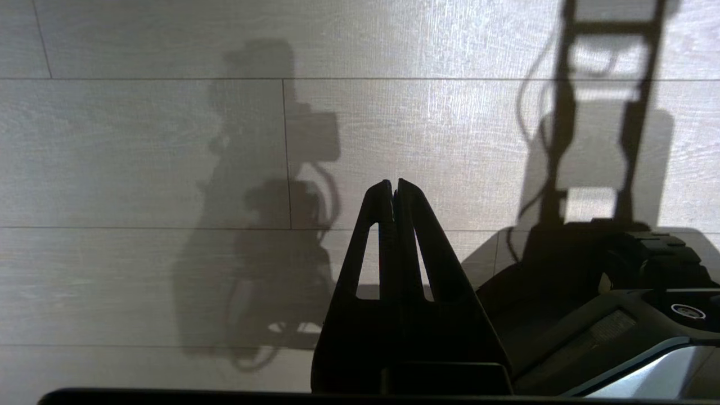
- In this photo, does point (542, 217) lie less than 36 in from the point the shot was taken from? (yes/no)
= Yes.
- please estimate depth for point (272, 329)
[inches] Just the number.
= 21.4
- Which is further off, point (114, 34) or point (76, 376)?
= point (76, 376)
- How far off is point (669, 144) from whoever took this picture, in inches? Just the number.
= 17.7
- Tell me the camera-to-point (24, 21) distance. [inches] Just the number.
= 16.8
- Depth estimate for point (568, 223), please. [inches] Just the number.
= 19.1
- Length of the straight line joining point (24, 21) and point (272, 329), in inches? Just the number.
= 19.2
